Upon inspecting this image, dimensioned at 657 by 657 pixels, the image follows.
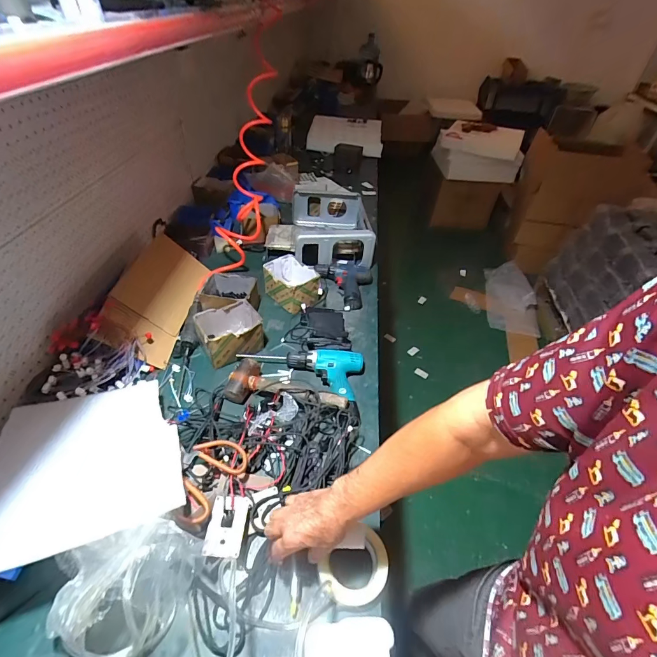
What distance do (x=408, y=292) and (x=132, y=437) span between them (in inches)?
79.44

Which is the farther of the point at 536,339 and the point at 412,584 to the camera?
the point at 536,339

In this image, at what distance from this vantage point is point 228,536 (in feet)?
1.921

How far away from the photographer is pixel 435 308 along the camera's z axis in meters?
2.363

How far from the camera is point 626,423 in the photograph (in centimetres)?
22.6

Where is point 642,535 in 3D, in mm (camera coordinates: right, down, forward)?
(169, 112, 194)

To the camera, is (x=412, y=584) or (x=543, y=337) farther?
(x=543, y=337)

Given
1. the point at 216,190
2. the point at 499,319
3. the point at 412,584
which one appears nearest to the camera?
the point at 412,584

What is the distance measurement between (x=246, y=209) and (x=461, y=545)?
140.5cm

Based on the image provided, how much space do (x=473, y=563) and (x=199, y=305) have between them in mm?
1283

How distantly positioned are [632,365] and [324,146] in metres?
2.332

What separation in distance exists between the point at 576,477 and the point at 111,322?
848 mm

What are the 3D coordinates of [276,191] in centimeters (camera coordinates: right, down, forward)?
(-22.1, -58.3, 153.0)

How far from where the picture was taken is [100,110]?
0.843 m

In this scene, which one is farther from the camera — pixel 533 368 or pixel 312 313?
pixel 312 313

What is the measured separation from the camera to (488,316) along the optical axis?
2.246 metres

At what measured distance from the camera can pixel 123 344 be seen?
785mm

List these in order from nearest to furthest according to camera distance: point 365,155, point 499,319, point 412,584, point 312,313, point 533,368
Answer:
point 533,368 < point 312,313 < point 412,584 < point 365,155 < point 499,319

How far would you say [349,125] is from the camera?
2238 millimetres

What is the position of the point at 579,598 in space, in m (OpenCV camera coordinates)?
(0.159, 0.171, 0.228)

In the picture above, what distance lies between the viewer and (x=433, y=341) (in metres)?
2.080

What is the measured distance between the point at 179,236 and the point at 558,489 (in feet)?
4.073

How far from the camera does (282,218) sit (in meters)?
1.471
